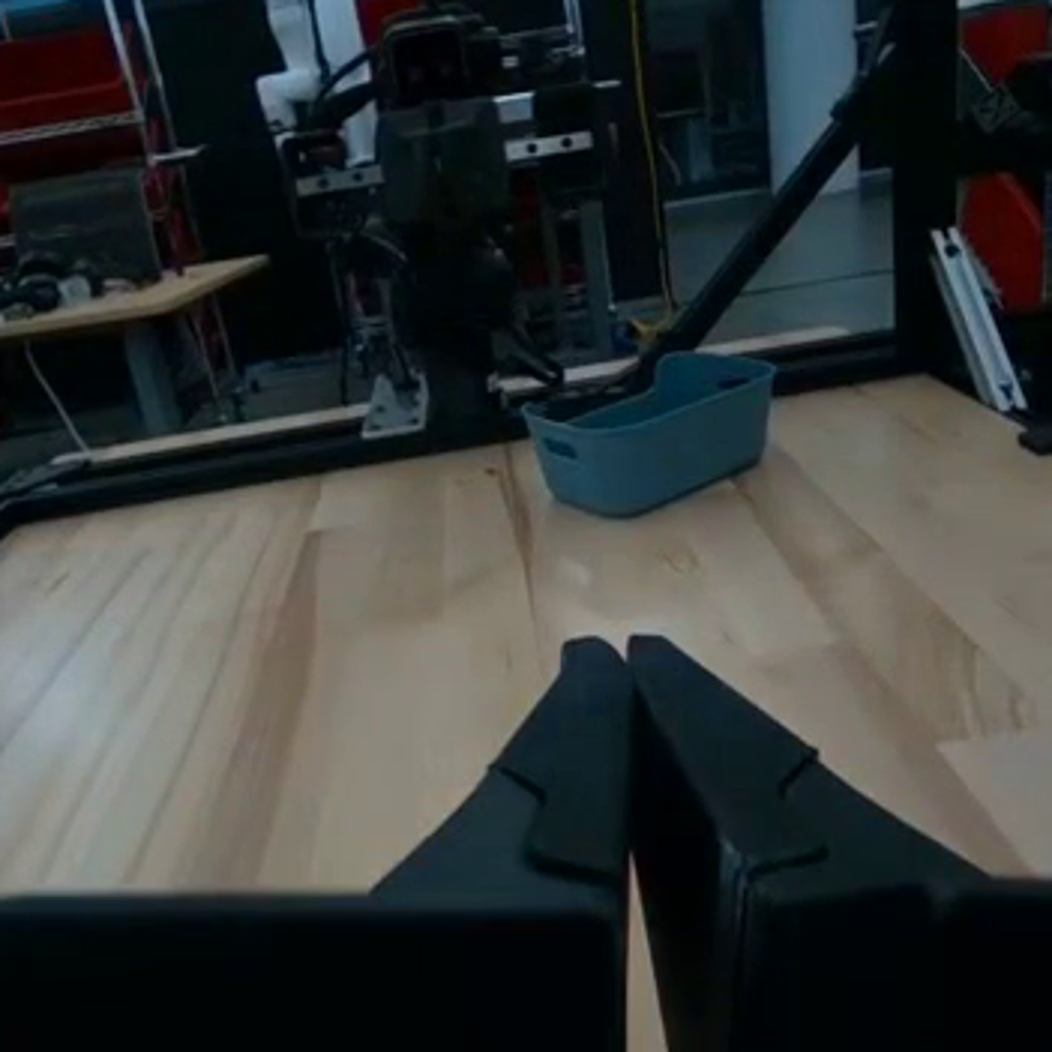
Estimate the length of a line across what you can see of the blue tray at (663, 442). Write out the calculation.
Actual span ~ 15.6 cm
Opposite edges: (543, 474), (771, 392)
Span in pixels = sqrt((771 - 543)**2 + (474 - 392)**2) = 242 px
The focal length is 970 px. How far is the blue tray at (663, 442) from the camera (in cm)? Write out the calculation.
Distance from the camera = focal length * actual span / span in pixels = 970 * 15.6 / 242 = 62.5 cm
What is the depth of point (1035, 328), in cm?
74.5
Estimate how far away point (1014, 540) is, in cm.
49.1
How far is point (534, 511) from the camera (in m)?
0.620
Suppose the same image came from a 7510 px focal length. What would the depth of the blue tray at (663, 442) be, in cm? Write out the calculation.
Distance from the camera = focal length * actual span / span in pixels = 7510 * 15.6 / 242 = 484.1 cm
